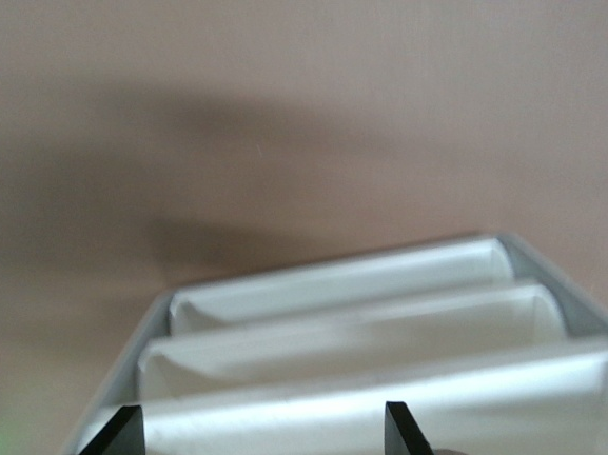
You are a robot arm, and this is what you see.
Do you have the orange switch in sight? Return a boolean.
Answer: False
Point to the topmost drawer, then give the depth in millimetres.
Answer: 373,427, 193 millimeters
